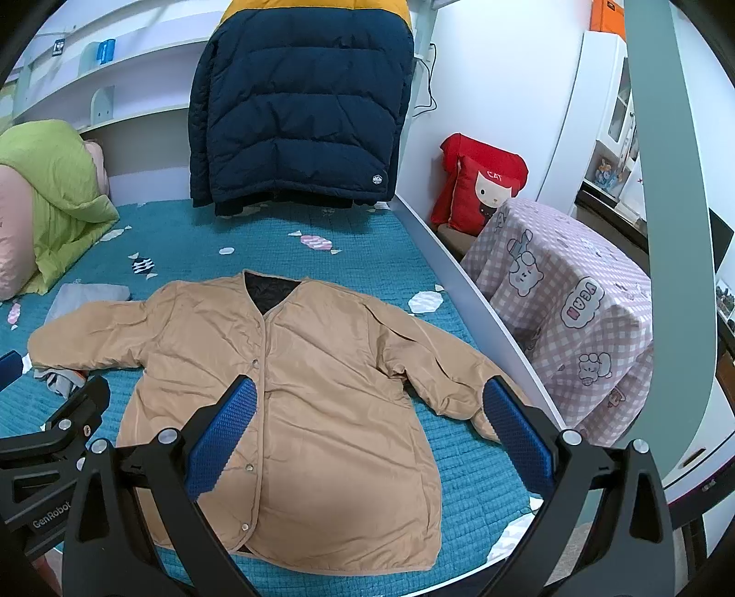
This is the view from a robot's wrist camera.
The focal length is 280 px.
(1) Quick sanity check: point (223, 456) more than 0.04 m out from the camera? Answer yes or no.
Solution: yes
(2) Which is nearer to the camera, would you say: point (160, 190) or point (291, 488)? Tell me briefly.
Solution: That's point (291, 488).
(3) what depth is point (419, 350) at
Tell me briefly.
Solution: Close to 0.458 m.
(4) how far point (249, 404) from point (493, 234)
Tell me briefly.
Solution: I'd say 0.638 m.
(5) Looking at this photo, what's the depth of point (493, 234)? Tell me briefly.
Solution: Roughly 0.606 m from the viewpoint.
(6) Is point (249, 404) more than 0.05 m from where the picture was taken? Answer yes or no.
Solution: yes
